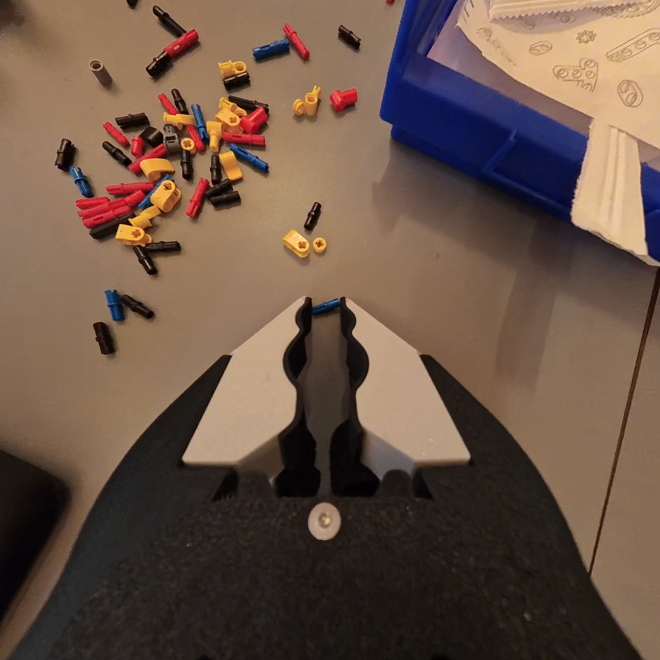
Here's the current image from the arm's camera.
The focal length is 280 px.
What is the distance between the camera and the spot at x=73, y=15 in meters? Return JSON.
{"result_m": 0.167}
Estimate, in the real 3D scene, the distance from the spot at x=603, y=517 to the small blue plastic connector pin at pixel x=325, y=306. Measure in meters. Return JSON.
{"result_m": 0.191}
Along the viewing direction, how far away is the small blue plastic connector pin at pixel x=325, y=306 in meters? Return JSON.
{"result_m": 0.149}
